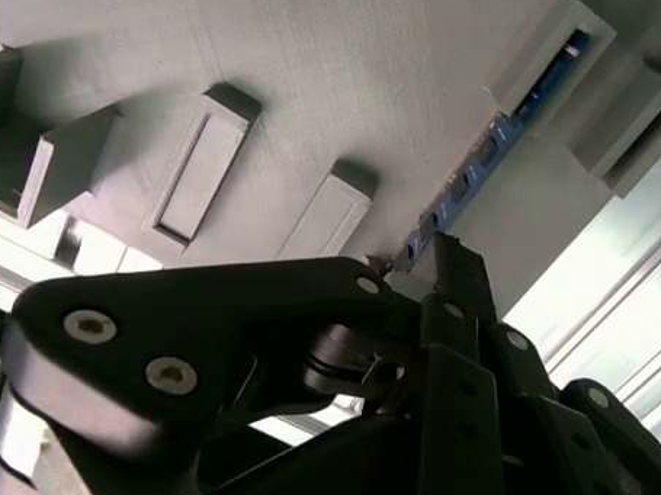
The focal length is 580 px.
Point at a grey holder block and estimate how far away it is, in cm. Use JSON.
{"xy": [225, 119], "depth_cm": 18.5}
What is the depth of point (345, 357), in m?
0.113
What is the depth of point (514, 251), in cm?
22.0
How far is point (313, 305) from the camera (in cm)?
10.4
